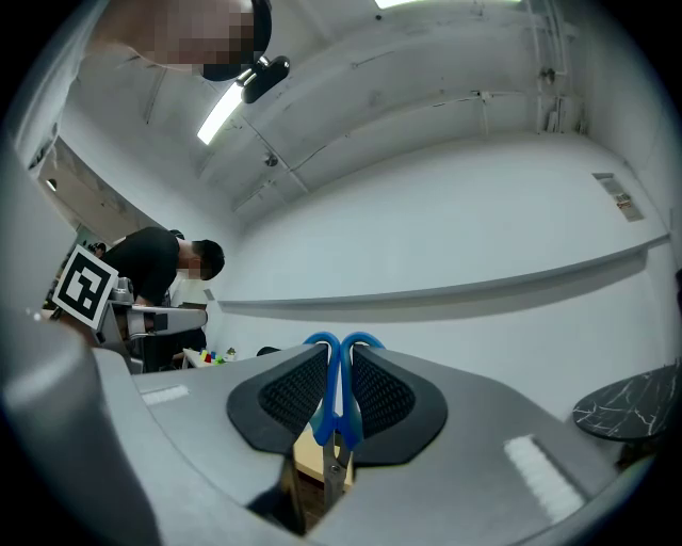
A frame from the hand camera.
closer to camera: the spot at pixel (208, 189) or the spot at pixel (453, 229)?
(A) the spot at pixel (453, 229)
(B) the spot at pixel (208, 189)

A

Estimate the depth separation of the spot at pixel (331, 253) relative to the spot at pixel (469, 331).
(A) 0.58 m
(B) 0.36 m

A

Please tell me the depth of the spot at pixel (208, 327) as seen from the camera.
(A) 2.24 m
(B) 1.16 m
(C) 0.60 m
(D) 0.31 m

A

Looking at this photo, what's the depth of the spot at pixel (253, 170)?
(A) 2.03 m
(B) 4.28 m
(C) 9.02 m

A

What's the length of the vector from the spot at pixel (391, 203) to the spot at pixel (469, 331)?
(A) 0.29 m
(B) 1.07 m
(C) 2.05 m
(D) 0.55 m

B

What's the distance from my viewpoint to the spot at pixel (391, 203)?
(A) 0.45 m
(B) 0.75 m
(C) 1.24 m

C

